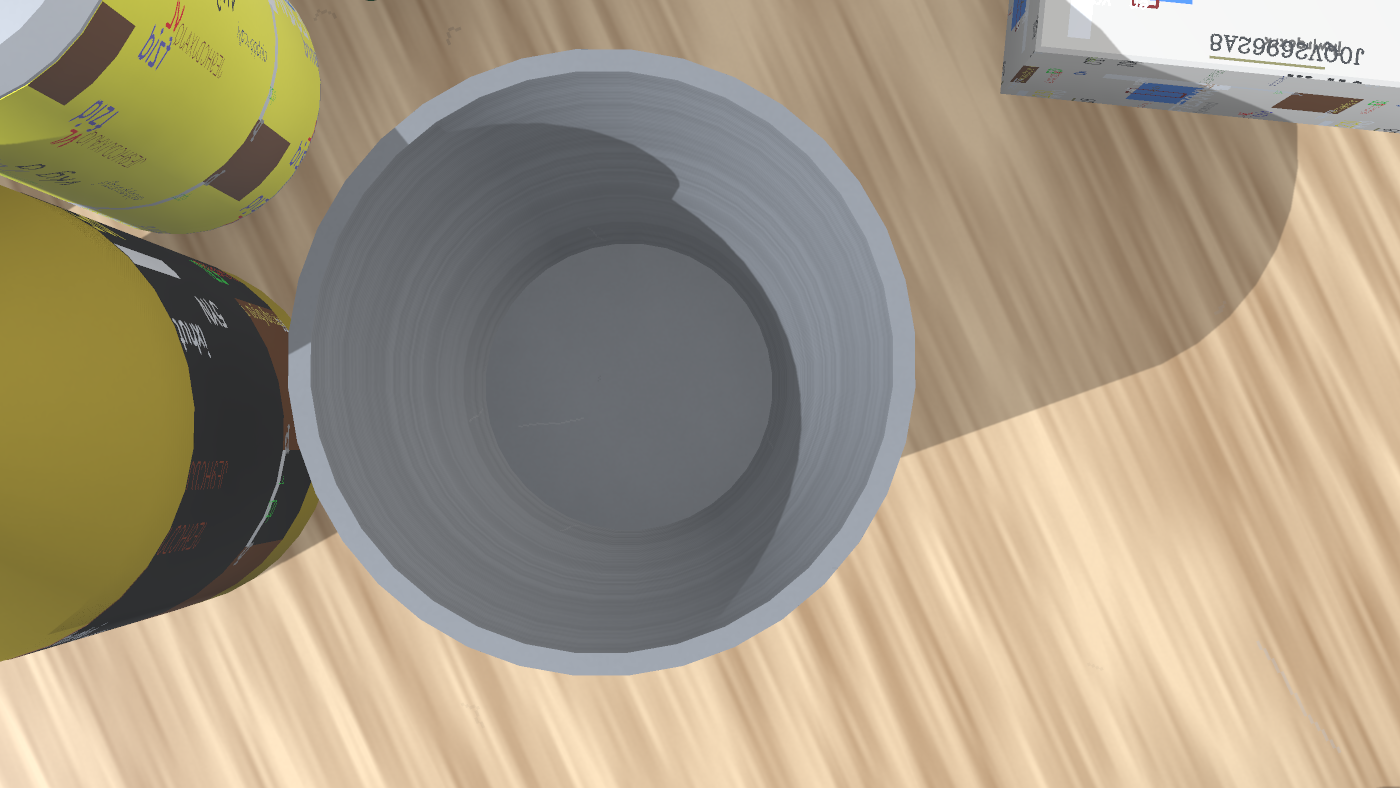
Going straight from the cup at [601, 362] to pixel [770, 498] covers 5.6 centimeters.
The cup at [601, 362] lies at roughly 36.6 centimeters from the camera.
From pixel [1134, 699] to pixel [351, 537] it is 16.8 centimeters.
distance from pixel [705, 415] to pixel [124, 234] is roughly 11.6 centimeters
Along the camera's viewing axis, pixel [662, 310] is 36.7 centimeters out.
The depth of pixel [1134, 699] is 36.8 centimeters.
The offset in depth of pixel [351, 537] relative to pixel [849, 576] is -10.4 centimeters.
